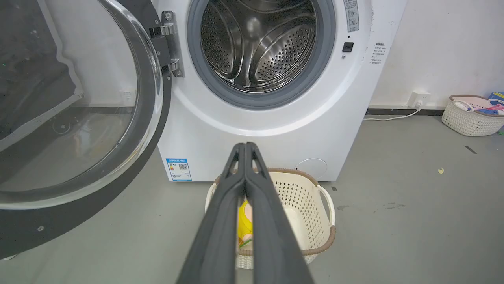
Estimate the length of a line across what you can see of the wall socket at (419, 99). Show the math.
Real size: about 11.5 cm
Edge pixels: (409, 99), (429, 100)
Size in pixels = sqrt((429 - 409)^2 + (100 - 99)^2) = 20 px
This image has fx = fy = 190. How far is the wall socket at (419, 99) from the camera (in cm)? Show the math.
Distance from the camera = focal length * real size / size in pixels = 190 * 11.5 / 20 = 109.2 cm
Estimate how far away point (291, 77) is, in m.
0.524
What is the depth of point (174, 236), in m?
0.561
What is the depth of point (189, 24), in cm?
41.9
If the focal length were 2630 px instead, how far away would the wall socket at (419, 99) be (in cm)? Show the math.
Distance from the camera = focal length * real size / size in pixels = 2630 * 11.5 / 20 = 1512.2 cm
